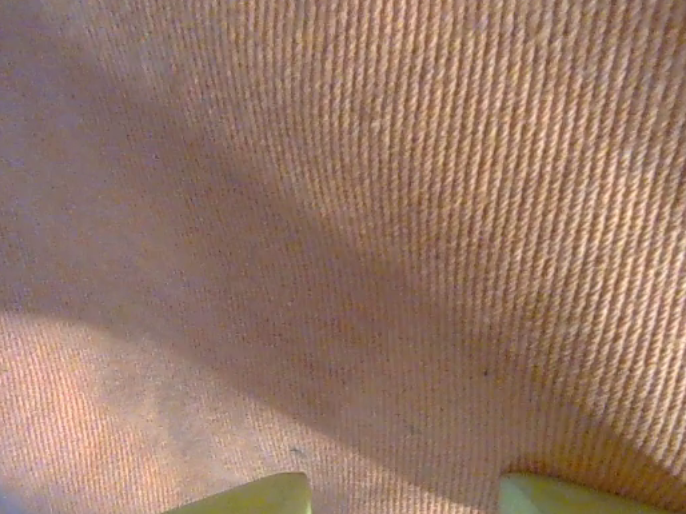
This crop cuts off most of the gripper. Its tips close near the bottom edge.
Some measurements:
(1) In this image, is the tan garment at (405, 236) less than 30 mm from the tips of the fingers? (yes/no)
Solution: No.
